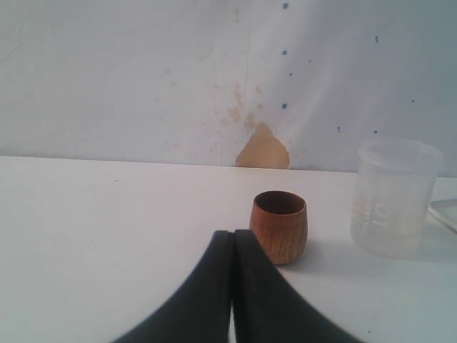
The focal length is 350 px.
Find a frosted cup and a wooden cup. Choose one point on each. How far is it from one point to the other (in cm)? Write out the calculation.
Frosted cup: at (398, 169), depth ≈ 44.0 cm
Wooden cup: at (278, 221), depth ≈ 42.3 cm
Gap across the image ≈ 16.3 cm
Depth gap = 44.0 − 42.3 = 1.7 cm
Distance = √(gap across the image² + depth gap²) = √(16.3² + 1.7²) = 16.4 cm
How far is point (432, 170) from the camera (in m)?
0.44
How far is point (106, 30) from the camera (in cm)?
67.1
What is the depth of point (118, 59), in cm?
69.0
